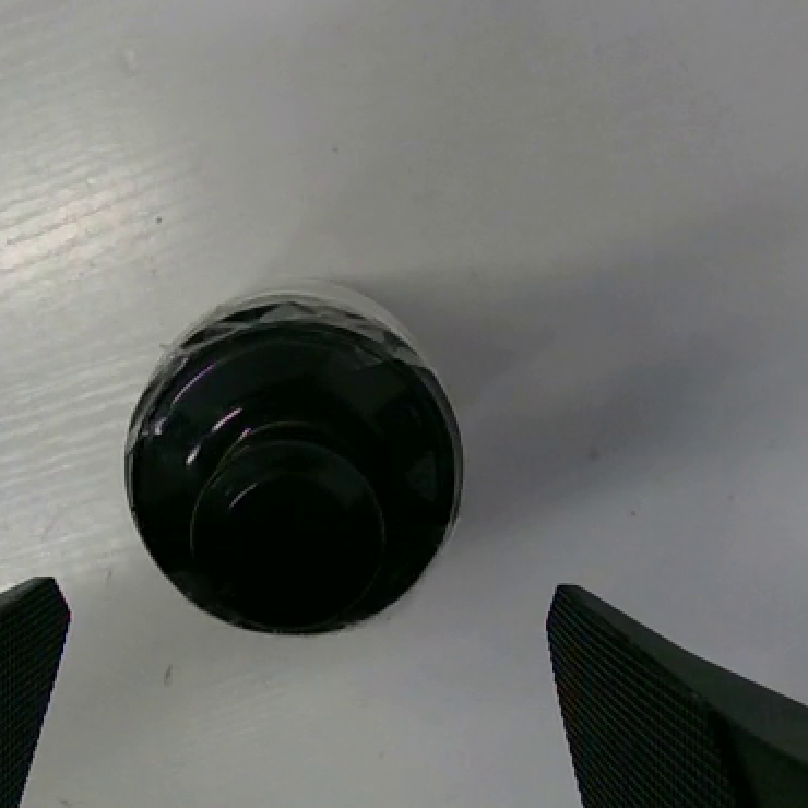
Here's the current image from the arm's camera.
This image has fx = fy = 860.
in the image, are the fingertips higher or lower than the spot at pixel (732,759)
higher
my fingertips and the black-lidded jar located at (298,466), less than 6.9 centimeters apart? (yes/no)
yes
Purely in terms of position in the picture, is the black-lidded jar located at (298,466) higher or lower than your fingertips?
higher
